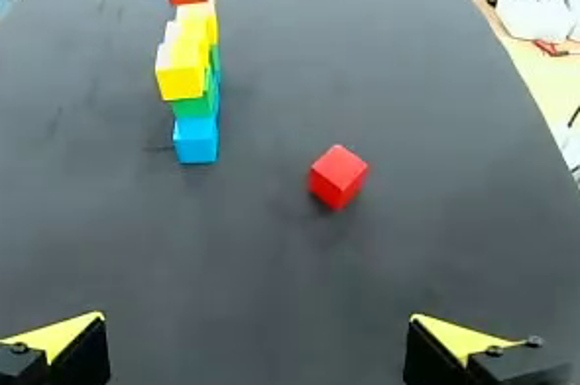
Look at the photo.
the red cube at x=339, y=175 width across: 42 mm.
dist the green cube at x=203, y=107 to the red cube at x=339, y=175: 114 mm.
